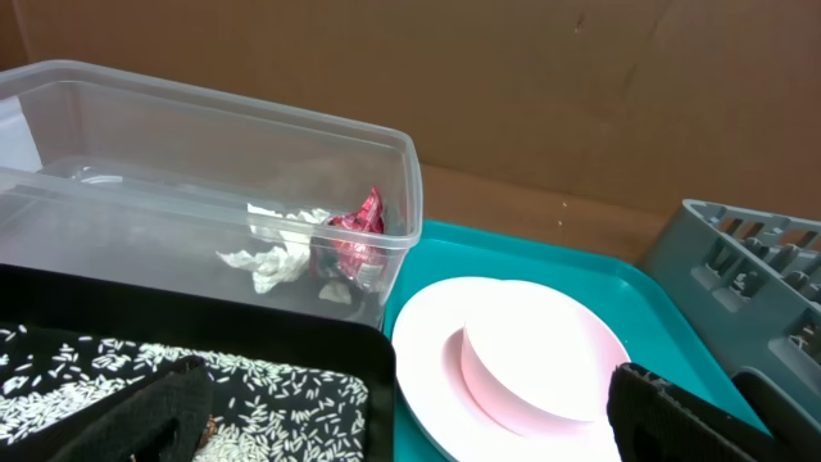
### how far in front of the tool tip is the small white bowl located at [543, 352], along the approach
Approx. 15 cm.

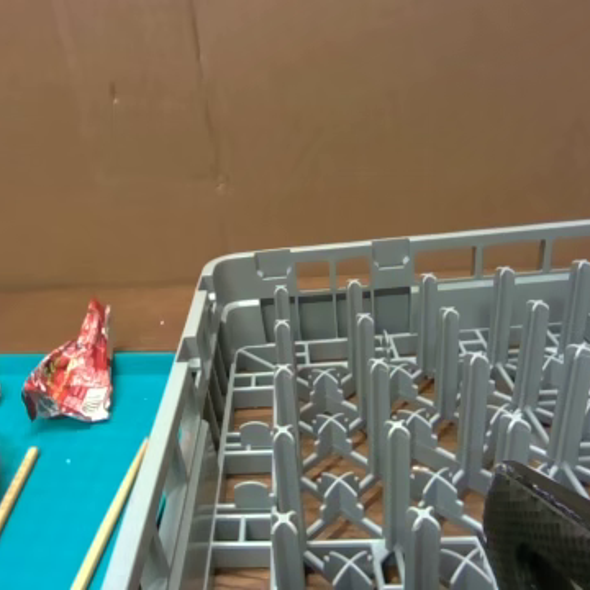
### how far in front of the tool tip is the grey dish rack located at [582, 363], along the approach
Approx. 17 cm.

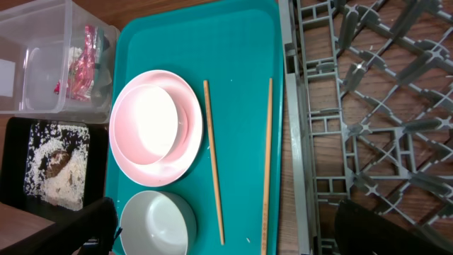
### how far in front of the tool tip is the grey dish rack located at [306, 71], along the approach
Approx. 22 cm.

